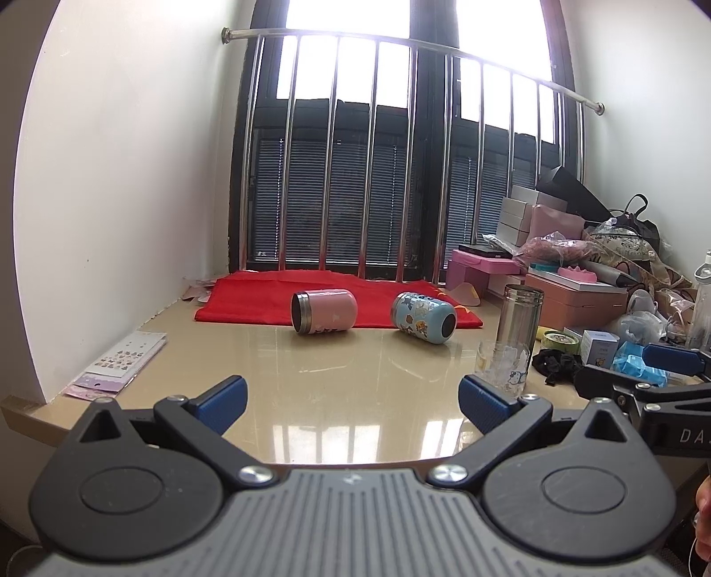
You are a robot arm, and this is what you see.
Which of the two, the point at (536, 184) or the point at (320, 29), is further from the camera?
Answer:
the point at (536, 184)
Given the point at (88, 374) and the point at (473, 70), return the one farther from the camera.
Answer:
the point at (473, 70)
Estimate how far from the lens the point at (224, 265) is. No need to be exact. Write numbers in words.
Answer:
one hundred nine centimetres
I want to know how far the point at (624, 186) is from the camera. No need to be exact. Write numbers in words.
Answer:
ninety-six centimetres
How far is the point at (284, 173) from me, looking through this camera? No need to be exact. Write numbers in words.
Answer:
ninety-six centimetres
